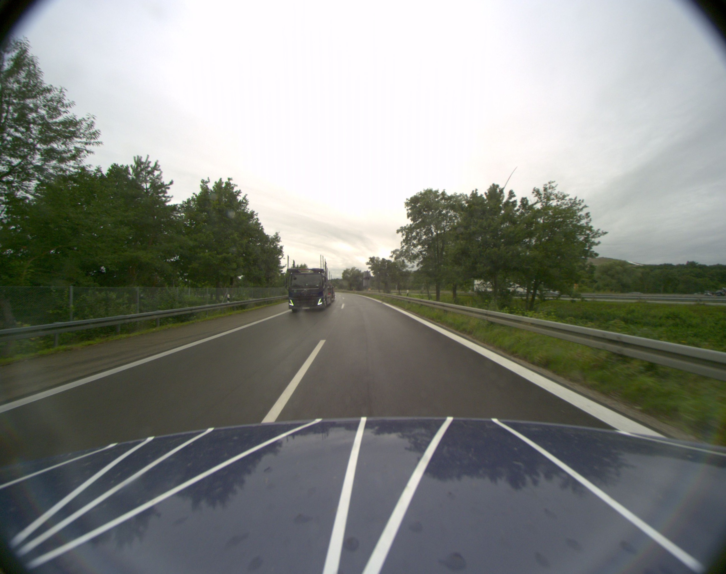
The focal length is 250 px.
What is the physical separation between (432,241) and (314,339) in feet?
69.1

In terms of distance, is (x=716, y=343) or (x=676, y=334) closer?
(x=716, y=343)

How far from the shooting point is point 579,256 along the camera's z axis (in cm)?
1583

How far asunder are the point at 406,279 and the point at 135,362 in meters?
57.6

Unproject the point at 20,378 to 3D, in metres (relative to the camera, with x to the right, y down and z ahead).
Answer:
(-7.42, 1.90, 5.50)

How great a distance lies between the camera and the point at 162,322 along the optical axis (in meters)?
12.5

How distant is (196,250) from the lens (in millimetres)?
22489

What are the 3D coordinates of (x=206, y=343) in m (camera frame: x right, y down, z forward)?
(-5.21, 1.78, 8.44)

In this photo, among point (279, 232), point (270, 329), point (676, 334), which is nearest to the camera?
point (270, 329)

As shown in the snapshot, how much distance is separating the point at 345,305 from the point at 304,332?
13.5 metres

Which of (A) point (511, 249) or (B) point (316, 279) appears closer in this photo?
(A) point (511, 249)

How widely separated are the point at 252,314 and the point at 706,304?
132 ft

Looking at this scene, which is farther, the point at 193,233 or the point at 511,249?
the point at 193,233

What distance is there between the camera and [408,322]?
11.9 meters

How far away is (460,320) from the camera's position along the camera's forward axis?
397 inches

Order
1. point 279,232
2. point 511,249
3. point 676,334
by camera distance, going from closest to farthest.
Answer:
point 511,249
point 676,334
point 279,232

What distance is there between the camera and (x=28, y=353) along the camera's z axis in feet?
23.5

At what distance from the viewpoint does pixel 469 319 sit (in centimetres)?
900

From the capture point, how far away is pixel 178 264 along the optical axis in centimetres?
2375

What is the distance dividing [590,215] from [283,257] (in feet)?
139

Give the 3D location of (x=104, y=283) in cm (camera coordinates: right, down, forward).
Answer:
(-1601, -38, 1571)

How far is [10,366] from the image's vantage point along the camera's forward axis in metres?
6.23

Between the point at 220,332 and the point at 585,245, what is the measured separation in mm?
23519
